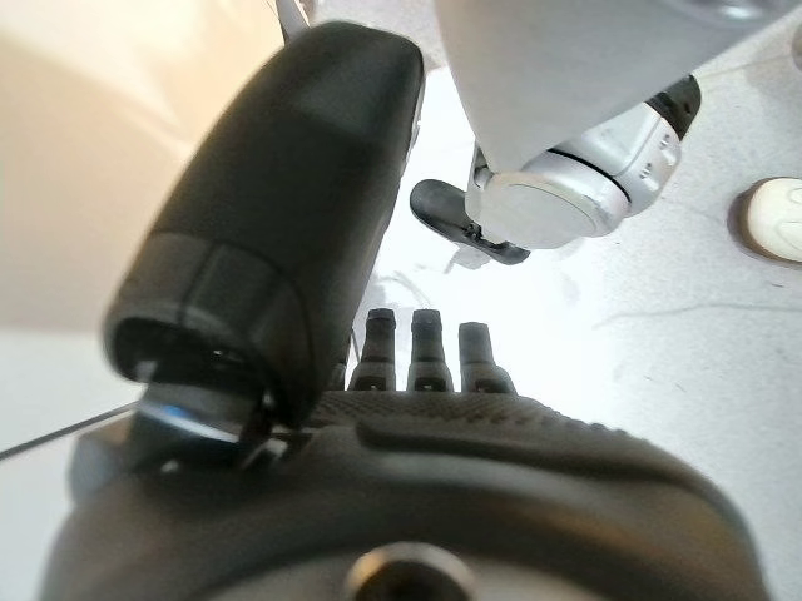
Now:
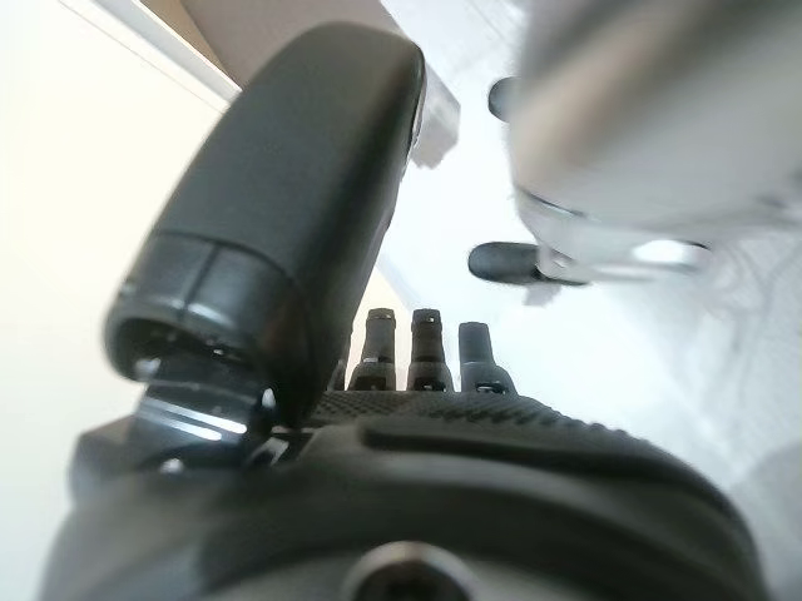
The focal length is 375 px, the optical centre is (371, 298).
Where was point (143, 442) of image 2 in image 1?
on the gripper
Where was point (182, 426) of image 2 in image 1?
moved
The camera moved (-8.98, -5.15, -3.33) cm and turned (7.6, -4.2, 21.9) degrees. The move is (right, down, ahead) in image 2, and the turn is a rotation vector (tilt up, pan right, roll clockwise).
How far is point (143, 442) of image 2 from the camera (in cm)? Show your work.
In image 1: it moves with the camera, so can't triangulate
Depth ≈ 5.5 cm
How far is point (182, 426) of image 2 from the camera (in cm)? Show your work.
In image 1: it moved, so can't triangulate
Depth ≈ 5.6 cm
